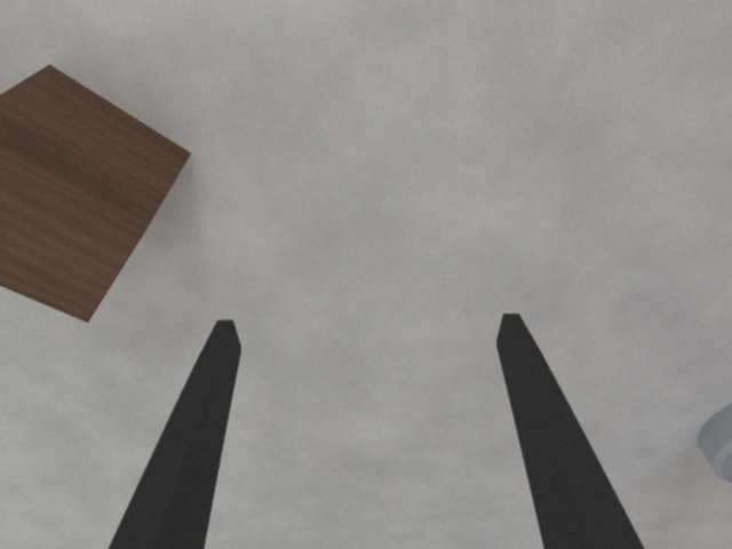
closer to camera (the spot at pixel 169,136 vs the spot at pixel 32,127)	The spot at pixel 32,127.
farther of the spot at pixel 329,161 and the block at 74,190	The spot at pixel 329,161.
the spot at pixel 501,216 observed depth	18.9 cm.
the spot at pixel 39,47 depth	14.6 cm.
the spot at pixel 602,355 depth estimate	24.5 cm.
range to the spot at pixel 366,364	24.6 cm.
